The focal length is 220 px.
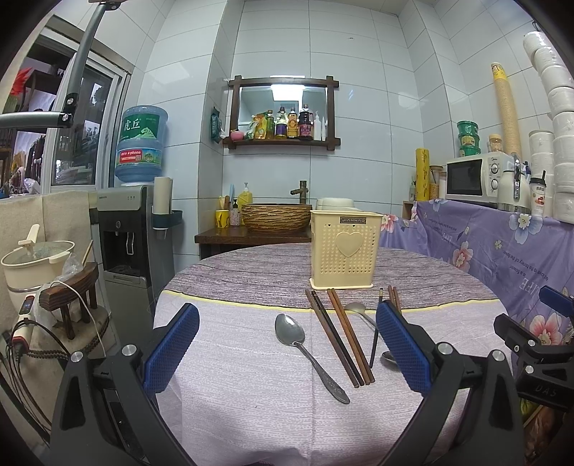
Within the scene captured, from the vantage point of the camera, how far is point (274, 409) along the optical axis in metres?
0.159

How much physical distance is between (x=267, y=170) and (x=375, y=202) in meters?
0.781

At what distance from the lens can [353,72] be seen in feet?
4.127

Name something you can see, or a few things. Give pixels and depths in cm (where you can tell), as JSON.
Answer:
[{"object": "water dispenser", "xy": [126, 232]}, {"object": "pot", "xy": [32, 265]}, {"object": "metal spoon", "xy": [308, 355], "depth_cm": 23.7}, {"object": "cream perforated utensil holder", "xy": [345, 249], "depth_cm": 42.0}, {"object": "basin", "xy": [276, 217], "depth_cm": 104.2}]

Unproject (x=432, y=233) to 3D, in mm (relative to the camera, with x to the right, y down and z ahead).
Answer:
(822, -39, 1053)

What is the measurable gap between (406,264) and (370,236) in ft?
0.916

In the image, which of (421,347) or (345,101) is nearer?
(421,347)

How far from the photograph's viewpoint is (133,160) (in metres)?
0.783

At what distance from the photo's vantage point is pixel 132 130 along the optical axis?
745 mm

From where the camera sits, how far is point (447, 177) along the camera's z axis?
1.021 meters

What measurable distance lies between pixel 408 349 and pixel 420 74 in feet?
6.612

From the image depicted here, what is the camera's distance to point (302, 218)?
110.2 centimetres

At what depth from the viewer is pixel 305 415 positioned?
151mm

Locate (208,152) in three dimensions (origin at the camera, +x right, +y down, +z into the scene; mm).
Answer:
(-454, -504, 1136)

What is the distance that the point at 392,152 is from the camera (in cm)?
137.7

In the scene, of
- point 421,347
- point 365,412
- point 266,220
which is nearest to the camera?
point 421,347

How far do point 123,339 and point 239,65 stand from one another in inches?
79.81

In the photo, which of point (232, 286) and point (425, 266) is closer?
point (232, 286)
